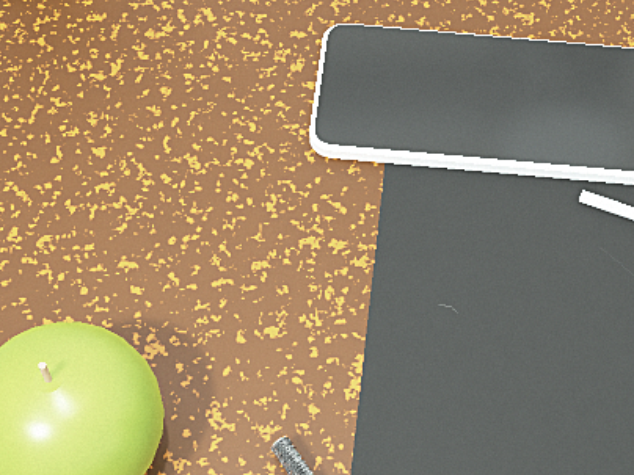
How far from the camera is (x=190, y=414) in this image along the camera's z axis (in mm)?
455

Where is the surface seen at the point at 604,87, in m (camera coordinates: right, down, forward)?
(0.125, -0.065, 0.526)

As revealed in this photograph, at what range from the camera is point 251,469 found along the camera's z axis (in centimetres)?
44.3

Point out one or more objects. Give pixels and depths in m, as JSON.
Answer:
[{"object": "phone", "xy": [487, 104], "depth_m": 0.521}]

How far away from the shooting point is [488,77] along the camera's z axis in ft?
1.736

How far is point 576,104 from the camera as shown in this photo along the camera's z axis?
52.1 centimetres

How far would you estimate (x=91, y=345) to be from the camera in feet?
1.334

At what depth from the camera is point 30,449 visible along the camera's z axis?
1.278 ft

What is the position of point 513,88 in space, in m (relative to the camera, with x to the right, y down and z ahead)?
(0.085, -0.065, 0.526)

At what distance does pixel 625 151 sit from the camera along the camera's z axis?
0.507m

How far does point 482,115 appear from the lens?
20.40 inches
